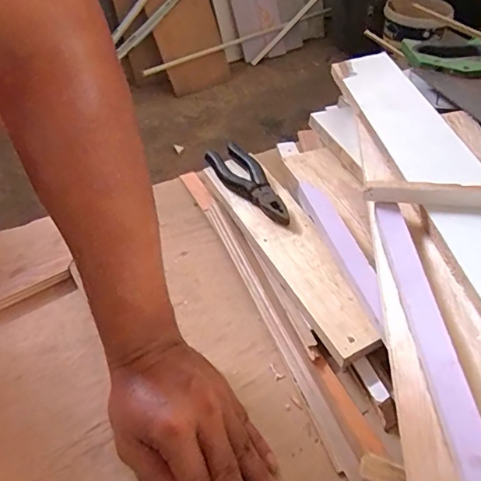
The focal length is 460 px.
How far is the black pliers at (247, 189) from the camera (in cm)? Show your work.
Opposite edges: (206, 151), (290, 222)
Real size across the line of sight ≈ 12.9 cm
Size in the image = √((290 - 206)² + (222 - 151)²) = 110 px
Depth = focal length × real size / size in the image = 460 × 12.9 / 110 = 53.9 cm
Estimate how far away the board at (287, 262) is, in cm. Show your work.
Opposite edges: (209, 167), (352, 363)
Real size across the line of sight ≈ 26.1 cm
Size in the image = √((352 - 209)² + (363 - 167)²) = 243 px
Depth = focal length × real size / size in the image = 460 × 26.1 / 243 = 49.4 cm
